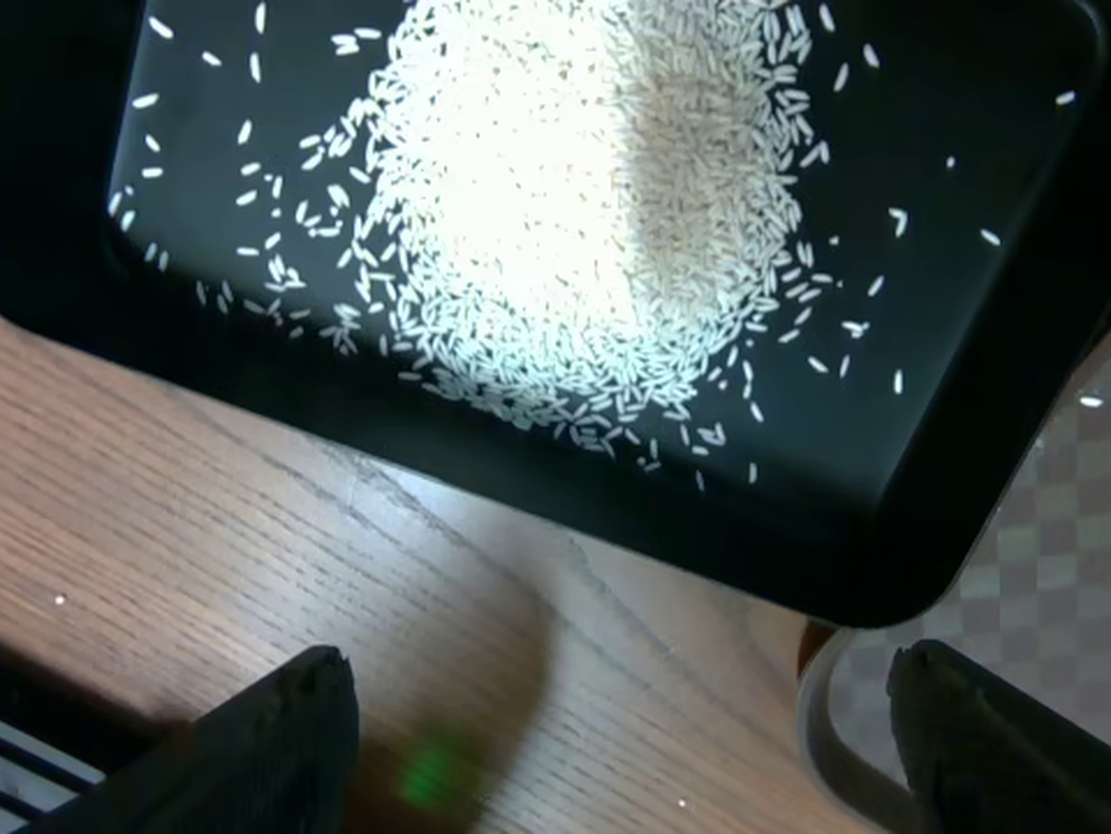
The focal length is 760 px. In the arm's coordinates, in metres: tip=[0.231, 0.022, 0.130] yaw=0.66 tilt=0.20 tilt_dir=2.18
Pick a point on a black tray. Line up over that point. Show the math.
Black tray: at (839, 540)
Where the gripper would land: (609, 415)
Gap right in the image ≈ 0.072 m
Gap up in the image ≈ -0.041 m
Image right, in the arm's axes = (cos(yaw), sin(yaw)) = (cos(0.66), sin(0.66)) = (0.790, 0.613)
Image up, in the arm's axes = (-sin(yaw), cos(yaw)) = (-0.613, 0.790)
Move = gap right × image right + gap up × image up = 0.072 × (0.790, 0.613) + (-0.041) × (-0.613, 0.790) = (0.082, 0.012) m
Target = tip + move = (0.231, 0.022) + (0.082, 0.012) = (0.313, 0.034) m
Length of the move = √(0.082² + 0.012²) = 0.083 m
Lined up to begin with (within 0.02 m)? 0.083 ≥ 0.02, so no
